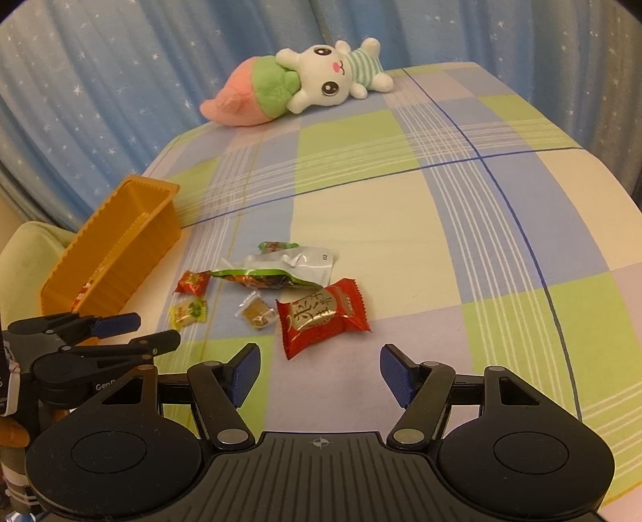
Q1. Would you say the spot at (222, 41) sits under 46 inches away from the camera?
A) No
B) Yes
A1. B) Yes

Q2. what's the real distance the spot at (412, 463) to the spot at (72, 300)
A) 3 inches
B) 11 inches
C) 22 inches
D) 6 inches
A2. C) 22 inches

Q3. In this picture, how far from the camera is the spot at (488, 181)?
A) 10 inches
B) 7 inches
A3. A) 10 inches

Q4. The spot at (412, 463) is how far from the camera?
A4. 2 inches.

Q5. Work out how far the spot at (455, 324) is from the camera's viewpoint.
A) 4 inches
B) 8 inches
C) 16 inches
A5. B) 8 inches

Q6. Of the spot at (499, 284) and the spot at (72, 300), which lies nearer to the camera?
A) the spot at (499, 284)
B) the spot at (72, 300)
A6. A) the spot at (499, 284)

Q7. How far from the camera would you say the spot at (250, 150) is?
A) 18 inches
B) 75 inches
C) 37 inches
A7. A) 18 inches

